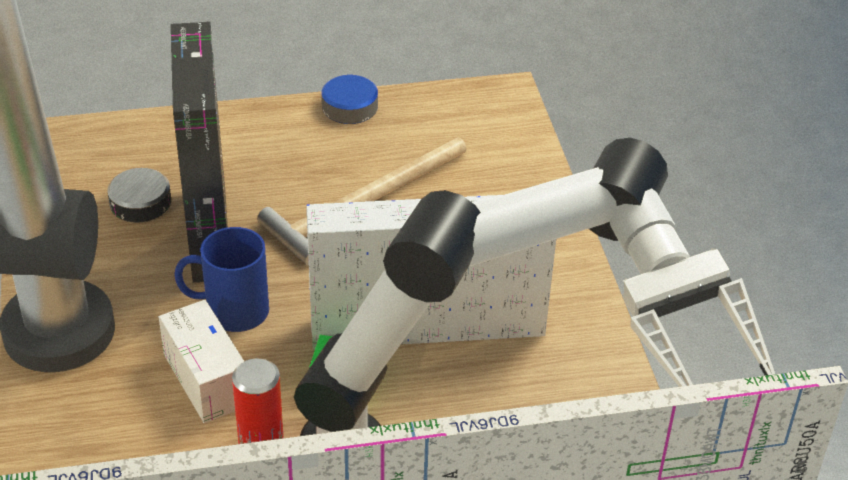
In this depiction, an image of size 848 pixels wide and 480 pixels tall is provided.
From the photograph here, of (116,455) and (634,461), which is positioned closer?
(634,461)

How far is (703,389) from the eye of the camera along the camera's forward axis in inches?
51.07

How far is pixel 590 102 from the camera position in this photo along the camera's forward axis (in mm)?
3373

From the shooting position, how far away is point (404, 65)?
11.357ft

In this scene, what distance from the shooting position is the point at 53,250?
1.699 meters

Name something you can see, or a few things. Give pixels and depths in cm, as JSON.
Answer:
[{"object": "can", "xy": [139, 195], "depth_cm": 201.4}, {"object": "hammer", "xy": [368, 192], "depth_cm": 204.8}]

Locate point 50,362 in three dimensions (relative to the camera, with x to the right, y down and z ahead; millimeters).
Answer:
(-458, 150, 1802)

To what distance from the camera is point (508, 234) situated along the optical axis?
1.454m

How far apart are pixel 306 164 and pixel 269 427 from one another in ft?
1.819

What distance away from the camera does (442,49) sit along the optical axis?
11.525ft

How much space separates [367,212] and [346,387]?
0.247 meters

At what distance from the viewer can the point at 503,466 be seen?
4.250ft

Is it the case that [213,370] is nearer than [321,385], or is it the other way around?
[321,385]

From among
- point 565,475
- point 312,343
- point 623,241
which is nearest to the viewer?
point 565,475

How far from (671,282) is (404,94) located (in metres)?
0.873

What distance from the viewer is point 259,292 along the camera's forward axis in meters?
1.852

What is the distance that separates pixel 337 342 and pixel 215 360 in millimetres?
220

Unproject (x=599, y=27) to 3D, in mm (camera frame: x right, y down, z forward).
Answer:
(429, -520, 3597)
